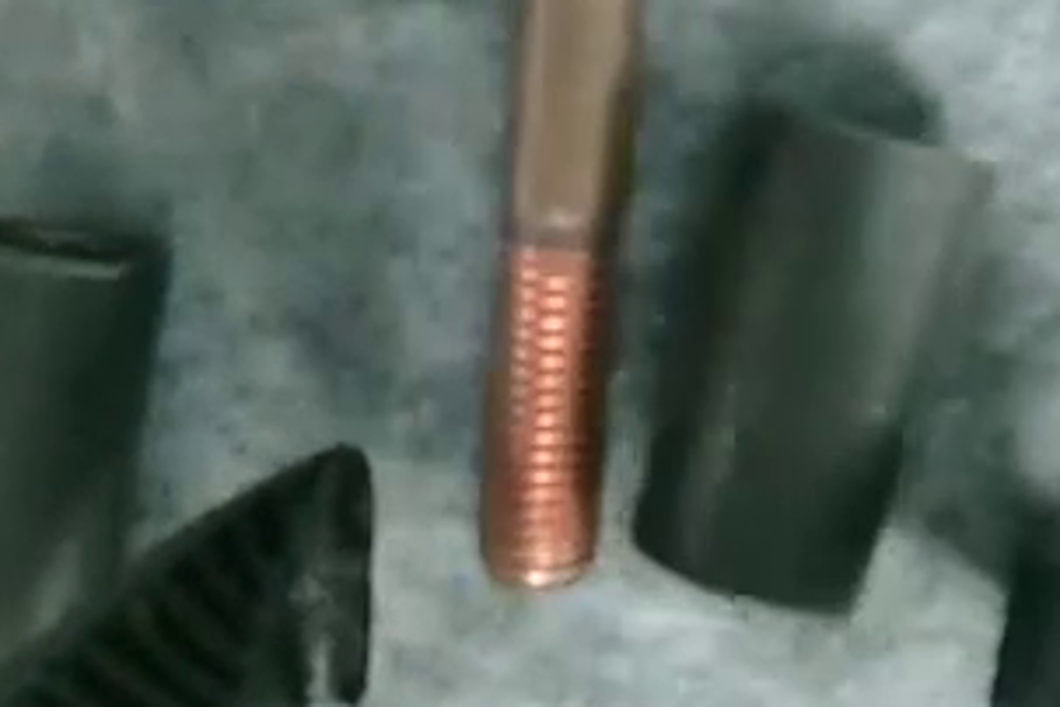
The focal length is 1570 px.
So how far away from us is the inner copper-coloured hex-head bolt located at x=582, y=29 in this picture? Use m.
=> 0.115 metres
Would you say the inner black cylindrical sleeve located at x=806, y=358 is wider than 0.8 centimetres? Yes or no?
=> yes
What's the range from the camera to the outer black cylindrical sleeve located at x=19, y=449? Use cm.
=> 11.8 centimetres
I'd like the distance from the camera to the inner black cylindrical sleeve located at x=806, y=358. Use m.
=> 0.110 metres
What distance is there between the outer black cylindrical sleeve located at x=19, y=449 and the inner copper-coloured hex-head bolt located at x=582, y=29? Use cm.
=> 5.2 centimetres
